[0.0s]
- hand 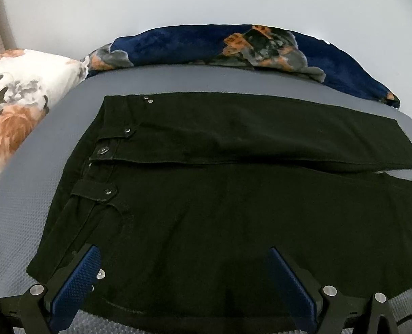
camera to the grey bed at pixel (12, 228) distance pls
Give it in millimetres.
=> 188
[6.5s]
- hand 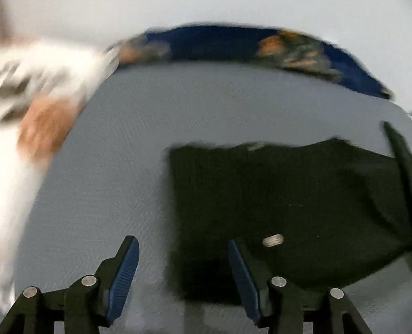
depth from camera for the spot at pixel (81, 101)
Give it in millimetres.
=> 369
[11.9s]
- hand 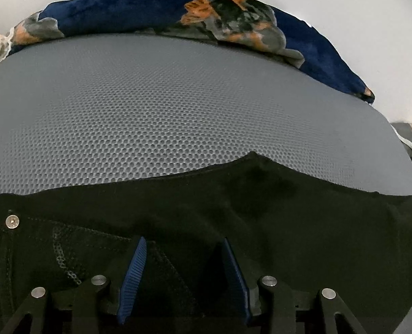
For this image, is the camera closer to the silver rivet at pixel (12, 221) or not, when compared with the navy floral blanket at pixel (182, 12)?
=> Yes.
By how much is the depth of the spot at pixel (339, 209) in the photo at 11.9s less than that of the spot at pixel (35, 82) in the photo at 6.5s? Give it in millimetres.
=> 112
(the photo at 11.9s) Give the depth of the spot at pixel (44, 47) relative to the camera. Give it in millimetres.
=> 283
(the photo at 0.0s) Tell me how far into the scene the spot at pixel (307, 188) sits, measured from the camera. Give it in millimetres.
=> 246
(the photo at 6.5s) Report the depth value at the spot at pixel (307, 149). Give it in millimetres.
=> 292
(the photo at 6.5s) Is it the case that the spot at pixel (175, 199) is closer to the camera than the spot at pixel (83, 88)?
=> Yes.
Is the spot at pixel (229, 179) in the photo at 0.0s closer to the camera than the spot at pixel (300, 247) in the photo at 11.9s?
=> No.
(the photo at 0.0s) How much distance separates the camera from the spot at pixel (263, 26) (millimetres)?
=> 457
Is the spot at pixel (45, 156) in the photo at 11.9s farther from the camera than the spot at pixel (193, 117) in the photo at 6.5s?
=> No.
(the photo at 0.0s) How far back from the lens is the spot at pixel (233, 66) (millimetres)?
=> 519
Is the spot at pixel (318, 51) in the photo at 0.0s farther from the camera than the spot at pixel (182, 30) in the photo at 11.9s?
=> Yes.
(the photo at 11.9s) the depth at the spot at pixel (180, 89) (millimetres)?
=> 254
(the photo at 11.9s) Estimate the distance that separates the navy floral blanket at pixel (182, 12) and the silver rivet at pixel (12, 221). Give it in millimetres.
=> 418
